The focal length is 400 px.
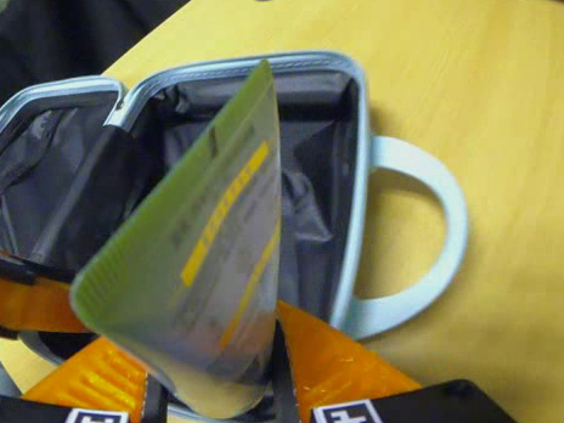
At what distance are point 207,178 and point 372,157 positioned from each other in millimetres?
222

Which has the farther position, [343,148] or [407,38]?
[407,38]

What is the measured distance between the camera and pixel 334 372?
105 millimetres

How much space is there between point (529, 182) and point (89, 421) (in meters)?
0.331

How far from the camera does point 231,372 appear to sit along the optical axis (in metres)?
0.094

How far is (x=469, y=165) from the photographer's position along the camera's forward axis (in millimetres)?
300

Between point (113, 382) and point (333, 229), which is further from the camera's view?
point (333, 229)

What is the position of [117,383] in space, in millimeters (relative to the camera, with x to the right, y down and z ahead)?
(-41, 56, 91)

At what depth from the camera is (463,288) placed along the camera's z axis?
0.257 m

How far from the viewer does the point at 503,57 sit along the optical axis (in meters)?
0.339

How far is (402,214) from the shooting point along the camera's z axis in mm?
296

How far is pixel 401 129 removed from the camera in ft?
1.093

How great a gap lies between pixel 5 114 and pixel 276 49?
35.3 cm

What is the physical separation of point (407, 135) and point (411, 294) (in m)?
0.171

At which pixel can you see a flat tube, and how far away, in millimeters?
(198, 249), 68 millimeters

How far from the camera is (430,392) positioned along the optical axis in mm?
82

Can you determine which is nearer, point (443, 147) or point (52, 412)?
point (52, 412)

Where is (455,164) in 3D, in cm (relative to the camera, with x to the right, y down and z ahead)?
(14.7, -3.8, 30.4)

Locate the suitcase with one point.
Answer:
(357, 176)
